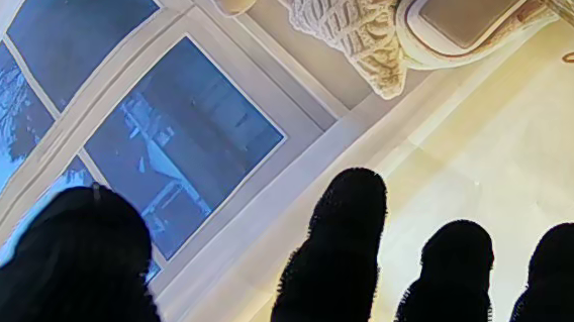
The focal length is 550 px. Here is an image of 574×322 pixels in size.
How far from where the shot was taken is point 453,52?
59.0 cm

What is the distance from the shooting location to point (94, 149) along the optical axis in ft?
2.631

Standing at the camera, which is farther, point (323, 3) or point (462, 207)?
point (323, 3)

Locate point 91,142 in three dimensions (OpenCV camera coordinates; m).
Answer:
(-0.262, -0.027, 0.807)

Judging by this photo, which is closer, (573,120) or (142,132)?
(573,120)

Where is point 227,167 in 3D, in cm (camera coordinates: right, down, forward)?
(-6.9, 0.6, 70.6)

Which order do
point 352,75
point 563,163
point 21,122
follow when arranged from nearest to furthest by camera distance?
point 563,163 → point 352,75 → point 21,122

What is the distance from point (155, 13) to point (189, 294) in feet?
1.310

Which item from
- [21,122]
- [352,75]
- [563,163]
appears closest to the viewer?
[563,163]

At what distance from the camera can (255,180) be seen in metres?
0.685

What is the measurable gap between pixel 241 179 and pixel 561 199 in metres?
0.371

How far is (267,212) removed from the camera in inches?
25.07

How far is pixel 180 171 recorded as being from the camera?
0.734m

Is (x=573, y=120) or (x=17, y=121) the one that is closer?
(x=573, y=120)

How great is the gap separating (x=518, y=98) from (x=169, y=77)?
1.508 feet

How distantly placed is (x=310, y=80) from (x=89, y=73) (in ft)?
1.135

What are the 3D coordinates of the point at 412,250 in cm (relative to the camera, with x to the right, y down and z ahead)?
(13.1, 9.3, 56.2)

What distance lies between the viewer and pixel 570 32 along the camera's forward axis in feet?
1.799

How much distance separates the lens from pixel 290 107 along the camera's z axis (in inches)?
26.99

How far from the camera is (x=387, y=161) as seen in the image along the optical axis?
0.597 metres

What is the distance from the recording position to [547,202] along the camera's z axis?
52.1cm

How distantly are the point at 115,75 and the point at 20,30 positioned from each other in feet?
0.708

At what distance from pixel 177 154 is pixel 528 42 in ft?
1.484
